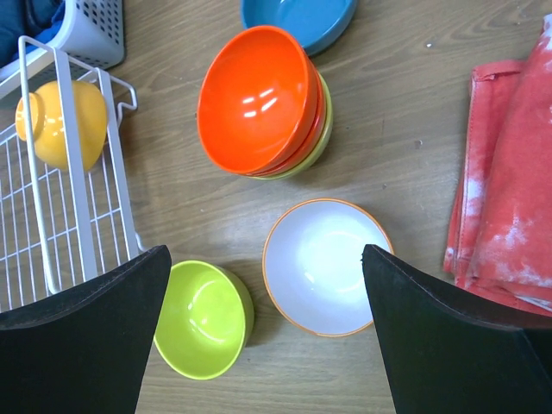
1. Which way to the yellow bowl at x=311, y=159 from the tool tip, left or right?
Right
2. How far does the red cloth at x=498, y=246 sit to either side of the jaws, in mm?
145 mm to the right
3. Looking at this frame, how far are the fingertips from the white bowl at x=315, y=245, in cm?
17.8 cm
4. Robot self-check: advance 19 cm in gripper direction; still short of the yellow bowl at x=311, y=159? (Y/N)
N
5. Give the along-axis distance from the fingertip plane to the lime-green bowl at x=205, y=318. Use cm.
6.7 cm
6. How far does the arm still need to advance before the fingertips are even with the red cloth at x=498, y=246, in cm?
3.6 cm
